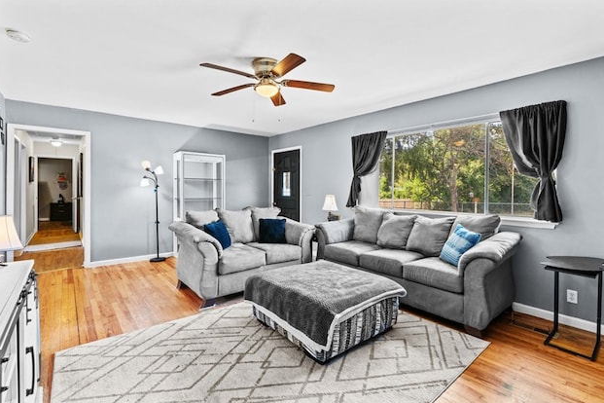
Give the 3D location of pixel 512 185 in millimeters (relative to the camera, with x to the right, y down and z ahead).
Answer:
(2327, -179, 3477)

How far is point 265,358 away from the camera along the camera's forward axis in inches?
93.0

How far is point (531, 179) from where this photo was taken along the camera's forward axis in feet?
10.9

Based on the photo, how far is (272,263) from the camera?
3.92 meters

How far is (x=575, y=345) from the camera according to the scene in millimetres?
2624

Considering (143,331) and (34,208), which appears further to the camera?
(34,208)

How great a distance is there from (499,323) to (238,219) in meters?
3.21

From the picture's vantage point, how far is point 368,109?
4.77 meters

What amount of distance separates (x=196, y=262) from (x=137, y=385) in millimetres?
1507

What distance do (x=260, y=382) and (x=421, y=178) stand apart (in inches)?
132

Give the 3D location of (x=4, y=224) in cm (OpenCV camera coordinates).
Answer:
(-182, 14, 191)

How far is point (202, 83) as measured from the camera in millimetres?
3636

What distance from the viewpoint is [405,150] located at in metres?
4.55

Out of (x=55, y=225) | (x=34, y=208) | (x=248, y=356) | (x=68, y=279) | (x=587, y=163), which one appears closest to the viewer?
(x=248, y=356)

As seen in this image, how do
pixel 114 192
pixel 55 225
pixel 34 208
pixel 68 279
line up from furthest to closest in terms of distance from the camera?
pixel 55 225 > pixel 34 208 > pixel 114 192 > pixel 68 279

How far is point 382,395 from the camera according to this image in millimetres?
1966

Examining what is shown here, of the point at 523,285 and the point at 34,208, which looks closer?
the point at 523,285

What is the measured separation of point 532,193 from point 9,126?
21.4 ft

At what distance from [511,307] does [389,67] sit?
2.82 meters

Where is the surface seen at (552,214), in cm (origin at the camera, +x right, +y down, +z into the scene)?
(240, 13, 301)

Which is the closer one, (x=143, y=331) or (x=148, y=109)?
(x=143, y=331)

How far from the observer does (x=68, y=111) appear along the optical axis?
4.68 meters

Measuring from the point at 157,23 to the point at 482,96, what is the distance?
345 centimetres
